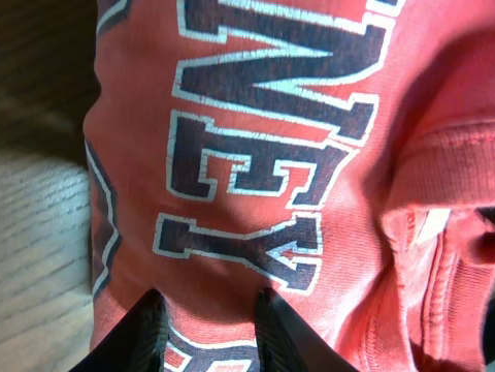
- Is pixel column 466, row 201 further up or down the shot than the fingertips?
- Pixel column 466, row 201 is further up in the shot.
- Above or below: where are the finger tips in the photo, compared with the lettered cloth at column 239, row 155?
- In the photo, the finger tips are below the lettered cloth at column 239, row 155.
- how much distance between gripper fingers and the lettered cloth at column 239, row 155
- About 4.6 cm from the lettered cloth at column 239, row 155.
